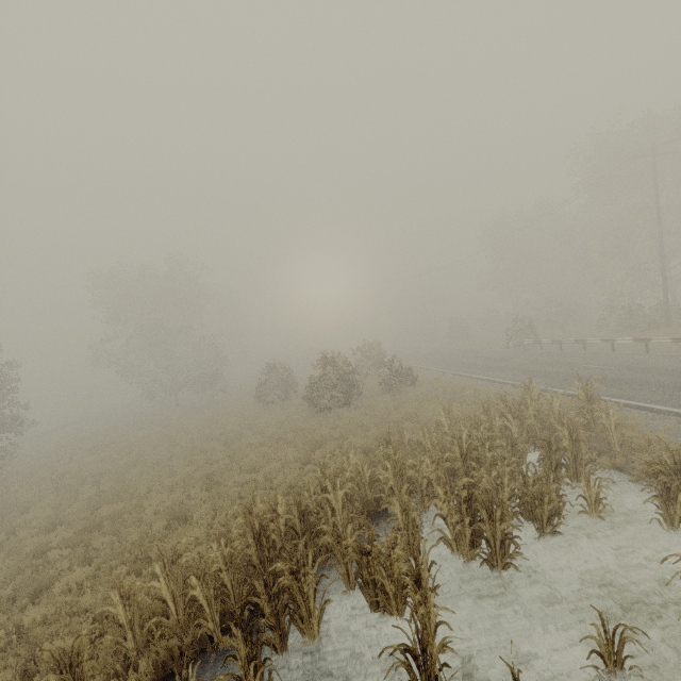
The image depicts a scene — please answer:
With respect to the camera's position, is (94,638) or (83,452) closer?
(94,638)

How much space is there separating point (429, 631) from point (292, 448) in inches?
408

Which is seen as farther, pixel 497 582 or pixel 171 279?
pixel 171 279

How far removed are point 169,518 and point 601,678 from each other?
36.7ft

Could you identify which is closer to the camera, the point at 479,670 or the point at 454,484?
the point at 479,670

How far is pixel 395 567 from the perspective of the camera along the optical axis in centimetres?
600

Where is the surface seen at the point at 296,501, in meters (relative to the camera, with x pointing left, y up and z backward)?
(0.98, -3.56, -7.52)

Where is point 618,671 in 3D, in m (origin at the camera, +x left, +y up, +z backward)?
(-3.63, -4.33, -4.45)

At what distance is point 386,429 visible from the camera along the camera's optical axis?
14.5m

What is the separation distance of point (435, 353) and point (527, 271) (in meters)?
16.7

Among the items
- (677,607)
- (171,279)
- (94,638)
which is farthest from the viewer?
(171,279)

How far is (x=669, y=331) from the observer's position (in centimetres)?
2195

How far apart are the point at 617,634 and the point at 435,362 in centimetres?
2671

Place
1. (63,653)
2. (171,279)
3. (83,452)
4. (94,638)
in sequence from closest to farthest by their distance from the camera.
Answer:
(63,653) → (94,638) → (83,452) → (171,279)

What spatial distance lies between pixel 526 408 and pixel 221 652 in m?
10.4

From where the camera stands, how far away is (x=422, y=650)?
14.0 ft

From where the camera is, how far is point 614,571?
6.37m

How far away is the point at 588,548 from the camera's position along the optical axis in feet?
22.9

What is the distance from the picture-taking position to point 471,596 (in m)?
6.37

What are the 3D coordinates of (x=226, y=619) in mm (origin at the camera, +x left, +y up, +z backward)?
(2174, -5310, -6473)

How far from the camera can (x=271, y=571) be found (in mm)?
7047
